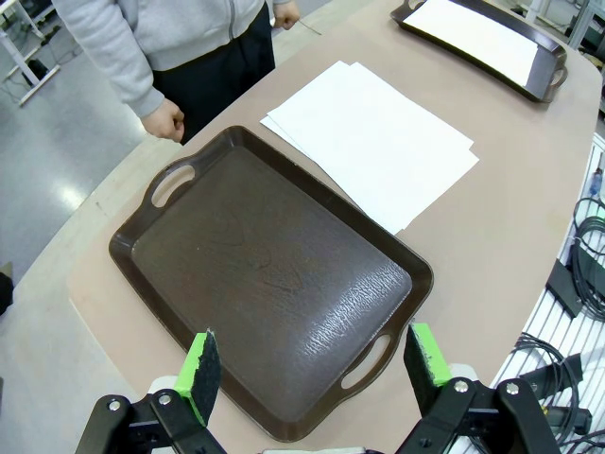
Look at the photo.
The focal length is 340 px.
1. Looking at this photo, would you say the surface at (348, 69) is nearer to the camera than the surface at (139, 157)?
Yes.
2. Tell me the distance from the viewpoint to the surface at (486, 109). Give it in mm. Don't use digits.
Five hundred forty-two millimetres.
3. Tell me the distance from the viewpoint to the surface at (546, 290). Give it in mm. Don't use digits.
Five hundred forty-seven millimetres.
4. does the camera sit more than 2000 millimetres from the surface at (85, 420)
No.
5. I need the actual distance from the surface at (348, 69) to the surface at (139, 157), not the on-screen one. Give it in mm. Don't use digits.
One thousand four hundred ninety-four millimetres.
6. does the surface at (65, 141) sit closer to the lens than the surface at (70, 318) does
No.
